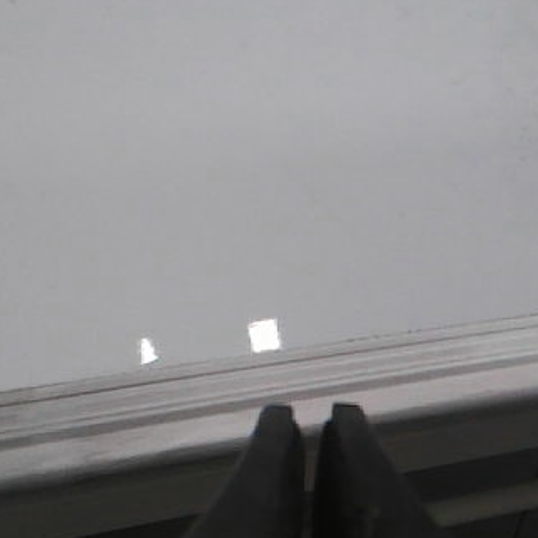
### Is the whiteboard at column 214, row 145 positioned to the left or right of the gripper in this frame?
left

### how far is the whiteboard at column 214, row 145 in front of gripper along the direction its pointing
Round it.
3 in

